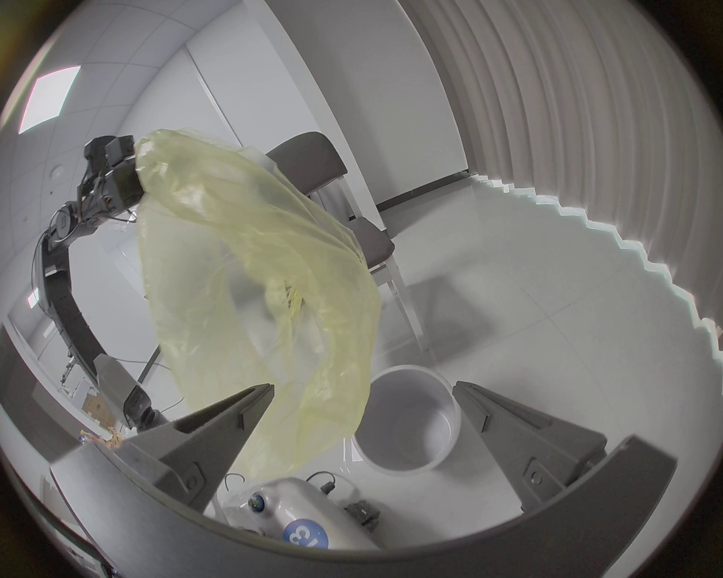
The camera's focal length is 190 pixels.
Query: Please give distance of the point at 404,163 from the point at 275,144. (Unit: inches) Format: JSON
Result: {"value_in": 49.5}
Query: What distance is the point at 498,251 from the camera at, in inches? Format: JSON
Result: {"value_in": 34.0}
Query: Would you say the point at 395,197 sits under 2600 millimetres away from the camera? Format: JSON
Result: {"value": true}
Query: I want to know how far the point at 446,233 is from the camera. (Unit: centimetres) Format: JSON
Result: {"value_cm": 118.5}
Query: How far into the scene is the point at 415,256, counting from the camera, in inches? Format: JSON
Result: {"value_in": 45.1}
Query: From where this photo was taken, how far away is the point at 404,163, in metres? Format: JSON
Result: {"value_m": 1.703}
